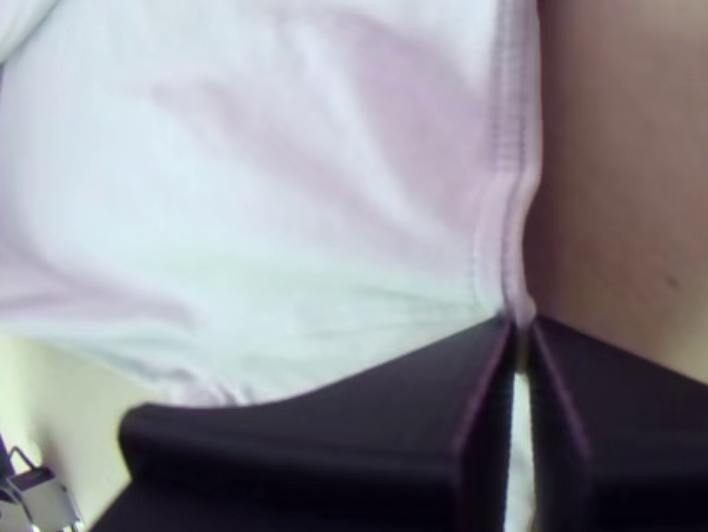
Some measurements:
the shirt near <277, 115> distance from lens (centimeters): 21
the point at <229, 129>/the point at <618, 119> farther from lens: point at <229, 129>
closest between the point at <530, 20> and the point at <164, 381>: point at <530, 20>
